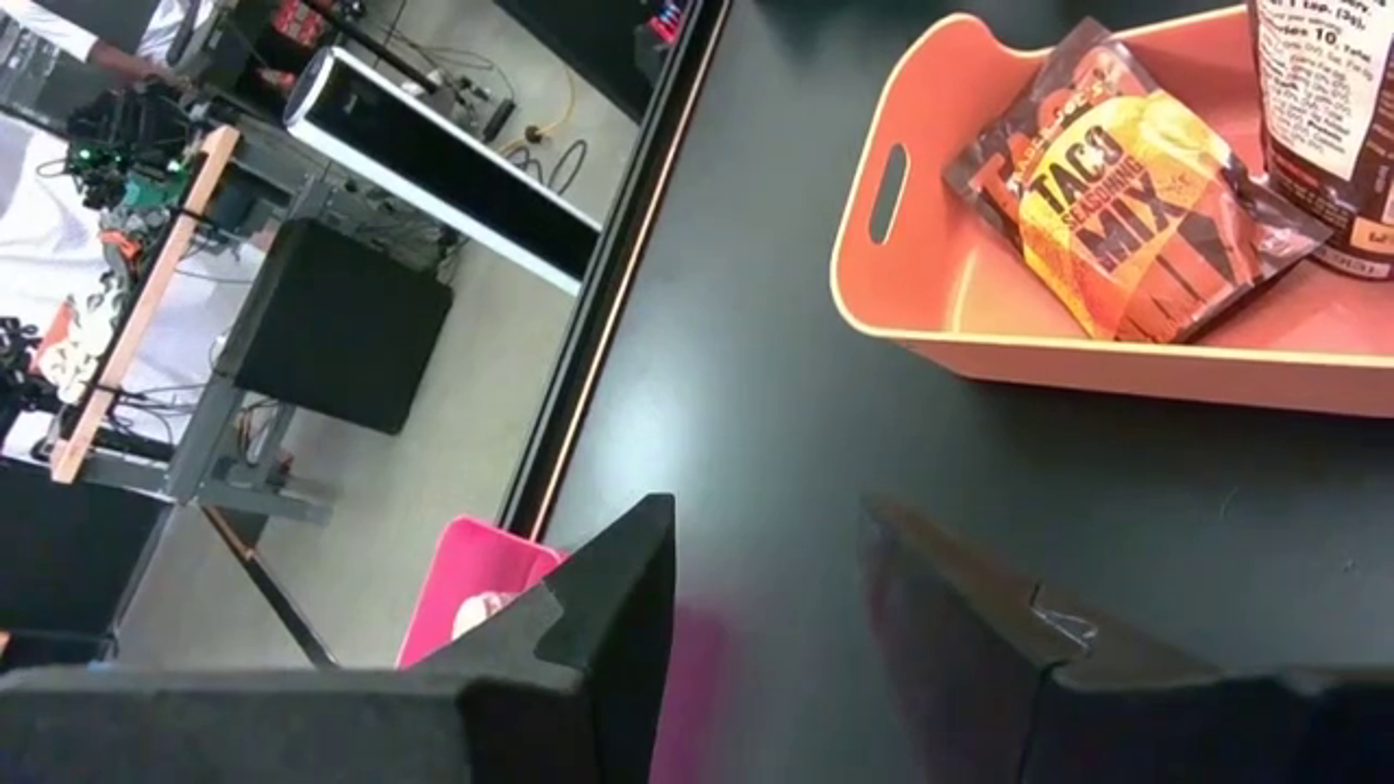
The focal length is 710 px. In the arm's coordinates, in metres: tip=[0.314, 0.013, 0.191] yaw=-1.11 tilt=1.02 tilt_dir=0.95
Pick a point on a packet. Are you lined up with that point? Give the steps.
Packet: pixel (1101, 175)
Where the gripper would land if it went straight down: (1082, 665)
Error right in the picture: about 0.057 m
Error up in the picture: about 0.167 m
Picture right, in the arm's axes = (cos(yaw), sin(yaw)) = (cos(-1.11), sin(-1.11)) = (0.445, -0.896)
Picture up, in the arm's axes = (-sin(yaw), cos(yaw)) = (0.896, 0.445)
Move = error right * picture right + error up * picture up = 0.057 * (0.445, -0.896) + 0.167 * (0.896, 0.445) = (0.175, 0.023) m
Target = tip + move = (0.314, 0.013) + (0.175, 0.023) = (0.489, 0.036) m
Distance to move = sqrt(0.175^2 + 0.023^2) = 0.177 m
Lined up (within 0.02 m)? 0.177 >= 0.02, so no
